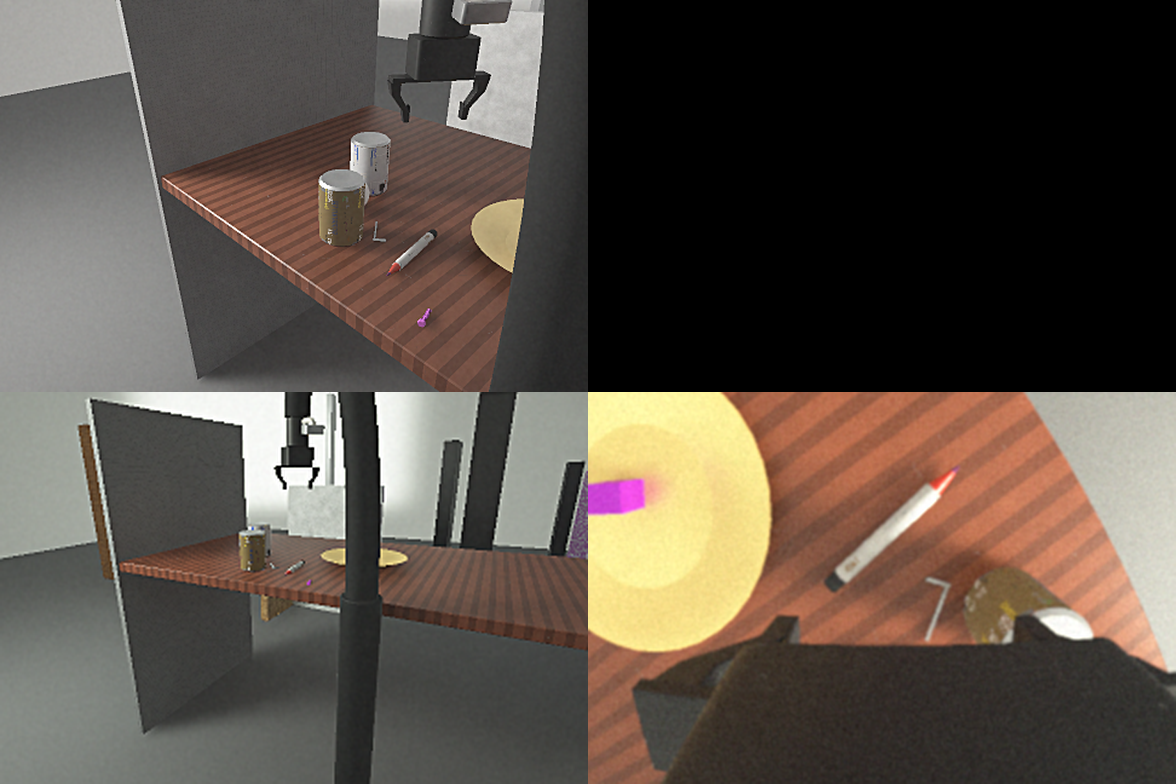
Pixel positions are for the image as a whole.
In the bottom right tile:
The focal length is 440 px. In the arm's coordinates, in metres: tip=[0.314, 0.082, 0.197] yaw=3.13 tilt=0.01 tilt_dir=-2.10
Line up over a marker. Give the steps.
Marker: pixel (887, 533)
Going straight down, the gripper lands at: (883, 519)
Error right in the picture ≈ 0.003 m
Error up in the picture ≈ -0.009 m
Picture right, in the arm's axes = (cos(yaw), sin(yaw)) = (cos(3.13), sin(3.13)) = (-1.000, 0.012)
Picture up, in the arm's axes = (-sin(yaw), cos(yaw)) = (-0.012, -1.000)
Move = error right · picture right + error up · picture up = 0.003 · (-1.000, 0.012) + (-0.009) · (-0.012, -1.000) = (-0.003, 0.009) m
Goal = tip + move = (0.314, 0.082) + (-0.003, 0.009) = (0.311, 0.091) m
Distance to move = √((-0.003)² + 0.009²) = 0.009 m
Lined up already (within 0.02 m)? 0.009 < 0.02, so yes
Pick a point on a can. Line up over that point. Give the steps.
Can: pixel (1011, 598)
Going straight down, the gripper lands at: (883, 519)
Error right in the picture ≈ 0.091 m
Error up in the picture ≈ -0.045 m
Picture right, in the arm's axes = (cos(yaw), sin(yaw)) = (cos(3.13), sin(3.13)) = (-1.000, 0.012)
Picture up, in the arm's axes = (-sin(yaw), cos(yaw)) = (-0.012, -1.000)
Move = error right · picture right + error up · picture up = 0.091 · (-1.000, 0.012) + (-0.045) · (-0.012, -1.000) = (-0.090, 0.046) m
Goal = tip + move = (0.314, 0.082) + (-0.090, 0.046) = (0.224, 0.128) m
Distance to move = √((-0.090)² + 0.046²) = 0.101 m
Lined up already (within 0.02 m)? 0.101 ≥ 0.02, so no
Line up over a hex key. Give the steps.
Hex key: pixel (939, 605)
Going straight down, the gripper lands at: (883, 519)
Error right in the picture ≈ 0.049 m
Error up in the picture ≈ -0.074 m
Picture right, in the arm's axes = (cos(yaw), sin(yaw)) = (cos(3.13), sin(3.13)) = (-1.000, 0.012)
Picture up, in the arm's axes = (-sin(yaw), cos(yaw)) = (-0.012, -1.000)
Move = error right · picture right + error up · picture up = 0.049 · (-1.000, 0.012) + (-0.074) · (-0.012, -1.000) = (-0.048, 0.075) m
Goal = tip + move = (0.314, 0.082) + (-0.048, 0.075) = (0.266, 0.157) m
Distance to move = √((-0.048)² + 0.075²) = 0.089 m
Lined up already (within 0.02 m)? 0.089 ≥ 0.02, so no
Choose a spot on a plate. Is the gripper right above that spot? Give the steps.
Plate: pixel (683, 520)
Going straight down, the gripper lands at: (883, 519)
Error right in the picture ≈ -0.173 m
Error up in the picture ≈ -0.001 m
Picture right, in the arm's axes = (cos(yaw), sin(yaw)) = (cos(3.13), sin(3.13)) = (-1.000, 0.012)
Picture up, in the arm's axes = (-sin(yaw), cos(yaw)) = (-0.012, -1.000)
Move = error right · picture right + error up · picture up = -0.173 · (-1.000, 0.012) + (-0.001) · (-0.012, -1.000) = (0.173, -0.001) m
Goal = tip + move = (0.314, 0.082) + (0.173, -0.001) = (0.487, 0.081) m
Distance to move = √(0.173² + (-0.001)²) = 0.173 m
Lined up (within 0.02 m)? 0.173 ≥ 0.02, so no
